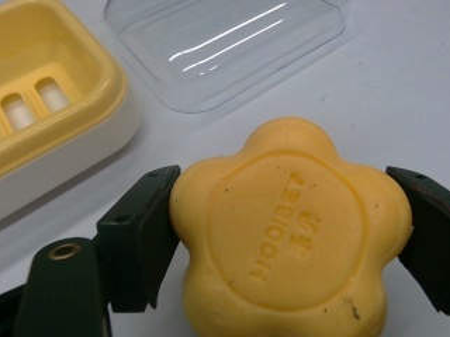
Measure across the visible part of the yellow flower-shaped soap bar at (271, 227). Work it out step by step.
Actual size ≈ 5.6 cm
Edges: (175, 227), (409, 227)
Apparent size = 409 − 175 = 234 px
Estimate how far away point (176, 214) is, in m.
0.07
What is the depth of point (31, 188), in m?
0.12
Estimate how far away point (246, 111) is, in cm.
15.6
